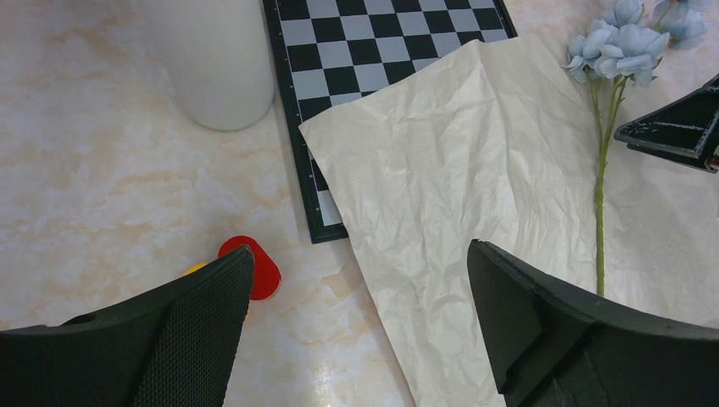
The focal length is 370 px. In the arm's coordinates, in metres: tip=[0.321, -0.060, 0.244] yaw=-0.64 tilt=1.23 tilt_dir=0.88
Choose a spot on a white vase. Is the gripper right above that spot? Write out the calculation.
White vase: pixel (208, 40)
Spot straight below the gripper: (329, 303)
Error right in the picture ≈ -0.107 m
Error up in the picture ≈ 0.175 m
Picture right, in the arm's axes = (cos(yaw), sin(yaw)) = (cos(-0.64), sin(-0.64)) = (0.802, -0.597)
Picture up, in the arm's axes = (-sin(yaw), cos(yaw)) = (0.597, 0.802)
Move = error right · picture right + error up · picture up = -0.107 · (0.802, -0.597) + 0.175 · (0.597, 0.802) = (0.019, 0.204) m
Target = tip + move = (0.321, -0.060) + (0.019, 0.204) = (0.340, 0.144) m
Distance to move = √(0.019² + 0.204²) = 0.205 m
Lined up (within 0.02 m)? 0.205 ≥ 0.02, so no
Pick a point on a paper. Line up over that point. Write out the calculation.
Paper: pixel (455, 156)
Spot straight below the gripper: (329, 303)
Error right in the picture ≈ 0.123 m
Error up in the picture ≈ 0.146 m
Picture right, in the arm's axes = (cos(yaw), sin(yaw)) = (cos(-0.64), sin(-0.64)) = (0.802, -0.597)
Picture up, in the arm's axes = (-sin(yaw), cos(yaw)) = (0.597, 0.802)
Move = error right · picture right + error up · picture up = 0.123 · (0.802, -0.597) + 0.146 · (0.597, 0.802) = (0.186, 0.044) m
Target = tip + move = (0.321, -0.060) + (0.186, 0.044) = (0.507, -0.016) m
Distance to move = √(0.186² + 0.044²) = 0.191 m
Lined up already (within 0.02 m)? 0.191 ≥ 0.02, so no
